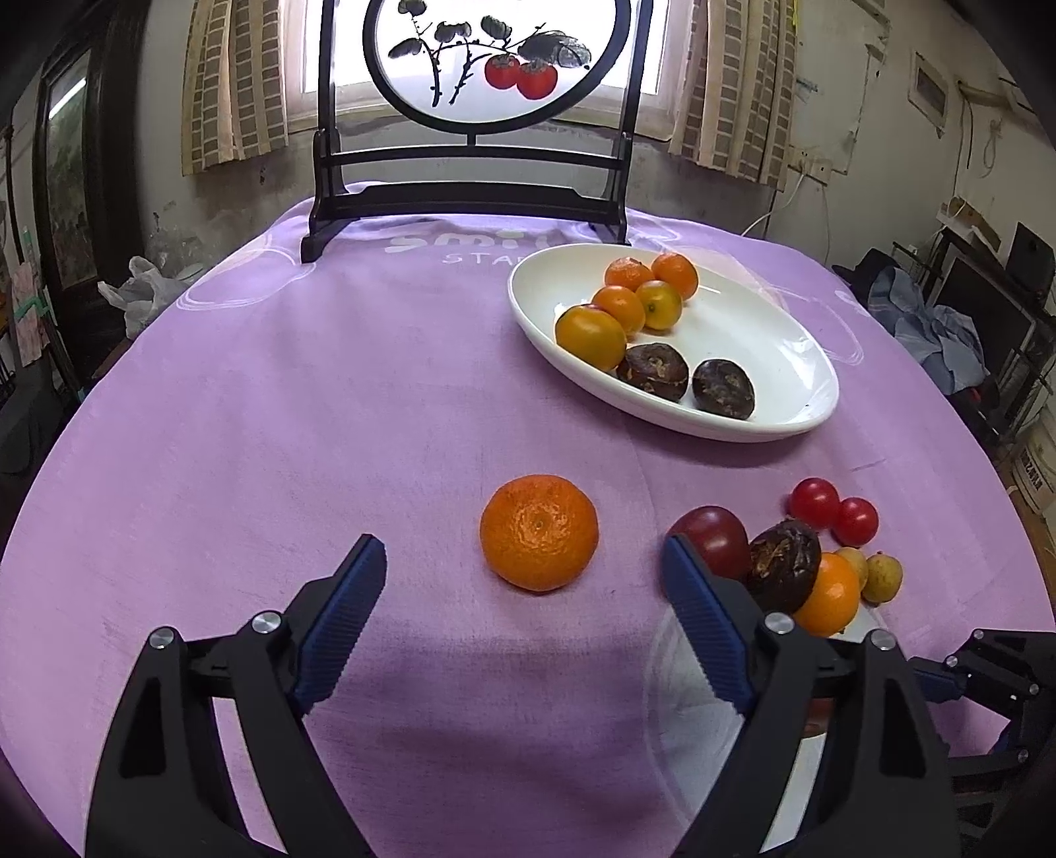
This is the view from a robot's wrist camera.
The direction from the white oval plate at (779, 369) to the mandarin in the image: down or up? Down
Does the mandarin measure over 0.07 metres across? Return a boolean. False
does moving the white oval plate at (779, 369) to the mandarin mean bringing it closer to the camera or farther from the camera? Closer
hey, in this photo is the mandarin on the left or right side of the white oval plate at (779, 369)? Left
